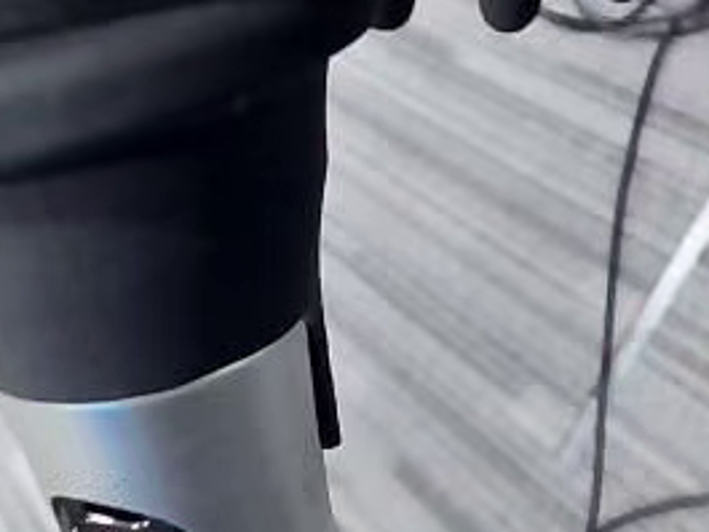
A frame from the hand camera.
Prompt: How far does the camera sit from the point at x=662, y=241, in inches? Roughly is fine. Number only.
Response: 25

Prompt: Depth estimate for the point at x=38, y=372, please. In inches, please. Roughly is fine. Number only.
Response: 3

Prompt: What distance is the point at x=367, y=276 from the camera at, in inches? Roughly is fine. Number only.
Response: 32

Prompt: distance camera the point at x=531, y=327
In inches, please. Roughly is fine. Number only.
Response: 27

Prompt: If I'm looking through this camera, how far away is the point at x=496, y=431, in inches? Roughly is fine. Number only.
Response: 28

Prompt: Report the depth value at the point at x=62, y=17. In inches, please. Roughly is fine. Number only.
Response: 2

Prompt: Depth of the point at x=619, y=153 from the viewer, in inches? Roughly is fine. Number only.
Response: 26

